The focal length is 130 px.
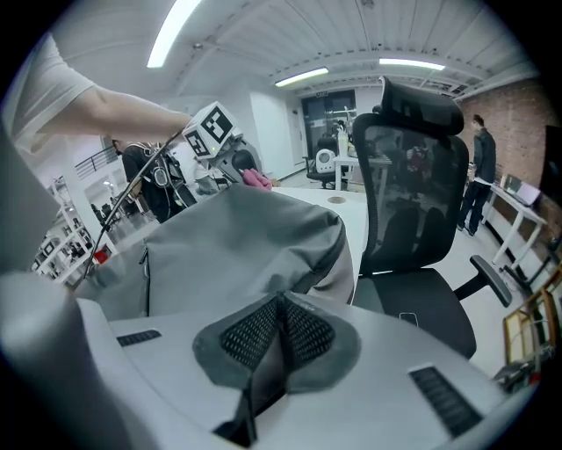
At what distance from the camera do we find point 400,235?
0.352m

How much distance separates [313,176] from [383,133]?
1.989 m

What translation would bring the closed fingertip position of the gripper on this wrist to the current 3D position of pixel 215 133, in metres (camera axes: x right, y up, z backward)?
(-0.105, 0.219, -0.080)

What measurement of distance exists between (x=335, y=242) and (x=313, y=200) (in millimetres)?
296

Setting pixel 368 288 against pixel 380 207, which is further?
pixel 380 207

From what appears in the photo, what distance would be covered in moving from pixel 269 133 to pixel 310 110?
226.4cm

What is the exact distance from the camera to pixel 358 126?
269mm

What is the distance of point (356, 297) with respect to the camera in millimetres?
263

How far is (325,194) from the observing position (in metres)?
0.448

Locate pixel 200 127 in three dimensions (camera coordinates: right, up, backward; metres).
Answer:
(-0.127, 0.162, -0.162)

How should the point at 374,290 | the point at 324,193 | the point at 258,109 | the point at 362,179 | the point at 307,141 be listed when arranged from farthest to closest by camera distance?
1. the point at 307,141
2. the point at 258,109
3. the point at 362,179
4. the point at 324,193
5. the point at 374,290

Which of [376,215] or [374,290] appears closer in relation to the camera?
[374,290]

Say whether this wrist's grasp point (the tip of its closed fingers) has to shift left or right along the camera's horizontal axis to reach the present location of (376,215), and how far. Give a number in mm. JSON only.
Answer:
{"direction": "right", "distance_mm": 294}

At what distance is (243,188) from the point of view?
0.233m

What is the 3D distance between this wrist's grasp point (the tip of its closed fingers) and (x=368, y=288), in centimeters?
29.3

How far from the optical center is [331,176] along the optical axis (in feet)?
6.573

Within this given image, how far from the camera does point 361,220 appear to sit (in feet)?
0.936

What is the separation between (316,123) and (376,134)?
4.989 metres

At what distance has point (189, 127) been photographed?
0.539 feet

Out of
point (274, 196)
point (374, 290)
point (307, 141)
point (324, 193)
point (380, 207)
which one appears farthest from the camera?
point (307, 141)

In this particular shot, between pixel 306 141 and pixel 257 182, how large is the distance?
5.092 m

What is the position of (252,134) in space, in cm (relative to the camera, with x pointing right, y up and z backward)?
(-64.0, 217.1, -264.7)

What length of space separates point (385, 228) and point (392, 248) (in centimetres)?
9.6

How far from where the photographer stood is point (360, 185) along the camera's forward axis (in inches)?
81.96

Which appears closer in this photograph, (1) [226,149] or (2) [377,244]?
(1) [226,149]

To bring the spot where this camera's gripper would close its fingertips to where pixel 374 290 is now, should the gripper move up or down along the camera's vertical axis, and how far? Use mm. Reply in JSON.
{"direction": "down", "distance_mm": 95}

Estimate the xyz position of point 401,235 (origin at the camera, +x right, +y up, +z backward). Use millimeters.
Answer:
(406, -23, -352)
